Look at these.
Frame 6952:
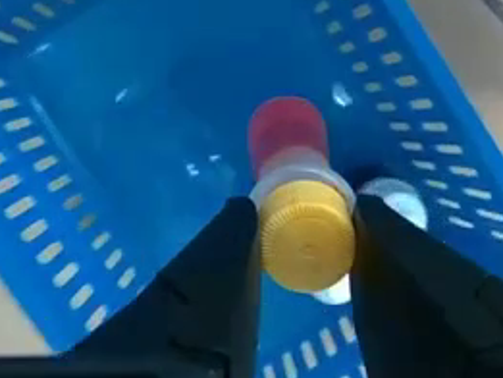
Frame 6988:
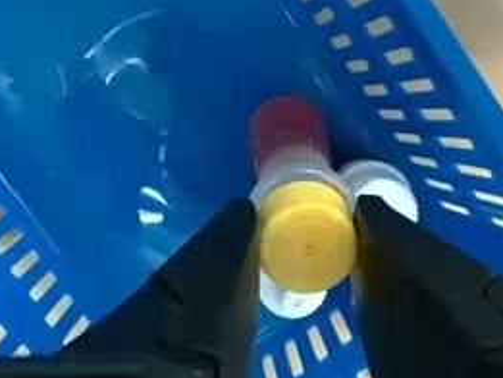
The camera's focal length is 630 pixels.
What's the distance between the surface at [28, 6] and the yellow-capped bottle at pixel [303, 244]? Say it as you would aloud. four inches
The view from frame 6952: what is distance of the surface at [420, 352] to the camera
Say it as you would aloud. three inches
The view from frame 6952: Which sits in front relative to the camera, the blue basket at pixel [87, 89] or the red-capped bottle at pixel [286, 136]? the red-capped bottle
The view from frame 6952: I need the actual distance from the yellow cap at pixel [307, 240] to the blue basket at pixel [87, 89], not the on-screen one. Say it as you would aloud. five inches
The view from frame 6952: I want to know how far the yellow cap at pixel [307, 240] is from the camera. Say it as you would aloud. four inches
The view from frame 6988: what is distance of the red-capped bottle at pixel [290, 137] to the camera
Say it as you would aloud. five inches
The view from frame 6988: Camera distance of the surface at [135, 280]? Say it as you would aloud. seven inches
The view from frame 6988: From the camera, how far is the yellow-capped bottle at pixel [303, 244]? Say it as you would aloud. four inches
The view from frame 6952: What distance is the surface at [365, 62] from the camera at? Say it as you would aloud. seven inches
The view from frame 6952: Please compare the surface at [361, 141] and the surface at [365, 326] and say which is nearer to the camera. the surface at [365, 326]
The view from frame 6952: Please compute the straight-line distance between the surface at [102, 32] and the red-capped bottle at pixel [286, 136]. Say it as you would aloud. three inches
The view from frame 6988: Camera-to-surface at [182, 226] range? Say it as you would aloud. seven inches
